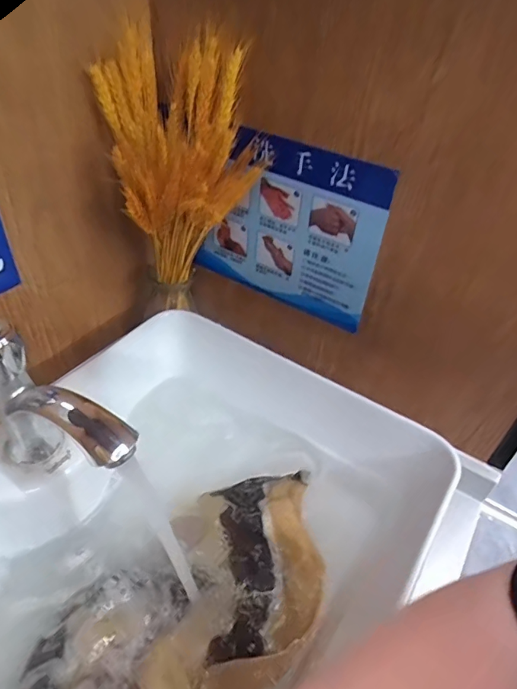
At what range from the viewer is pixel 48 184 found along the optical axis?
18.57 inches

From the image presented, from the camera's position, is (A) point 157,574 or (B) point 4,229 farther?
(B) point 4,229

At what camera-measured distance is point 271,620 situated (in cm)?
39.1

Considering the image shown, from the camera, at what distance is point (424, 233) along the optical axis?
0.441 metres

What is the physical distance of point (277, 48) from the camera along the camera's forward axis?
0.441 metres

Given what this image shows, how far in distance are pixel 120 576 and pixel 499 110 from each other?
498 mm

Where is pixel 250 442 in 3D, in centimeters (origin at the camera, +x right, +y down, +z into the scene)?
(-0.9, 11.2, 53.3)

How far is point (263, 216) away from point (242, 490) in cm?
30.5

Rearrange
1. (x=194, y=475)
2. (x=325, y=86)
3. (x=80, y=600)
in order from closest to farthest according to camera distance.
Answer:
(x=80, y=600) < (x=325, y=86) < (x=194, y=475)

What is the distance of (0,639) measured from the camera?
0.364m

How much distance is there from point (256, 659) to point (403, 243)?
38.8 cm

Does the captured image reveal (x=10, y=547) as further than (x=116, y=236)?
No

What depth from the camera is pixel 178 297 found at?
23.31 inches

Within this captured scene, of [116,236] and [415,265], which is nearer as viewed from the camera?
[415,265]

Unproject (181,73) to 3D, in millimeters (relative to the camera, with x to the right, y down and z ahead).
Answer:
(-77, -271, 465)

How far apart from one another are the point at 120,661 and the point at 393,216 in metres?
0.448

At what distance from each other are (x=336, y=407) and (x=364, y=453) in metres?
0.057

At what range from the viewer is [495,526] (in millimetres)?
1385

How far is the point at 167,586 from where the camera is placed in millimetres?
404

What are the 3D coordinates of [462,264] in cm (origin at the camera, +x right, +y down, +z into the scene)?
(19.5, -7.6, 44.6)

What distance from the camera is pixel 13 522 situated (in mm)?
399

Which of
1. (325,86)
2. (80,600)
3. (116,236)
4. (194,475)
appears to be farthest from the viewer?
(116,236)

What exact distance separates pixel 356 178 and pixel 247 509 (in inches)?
13.35
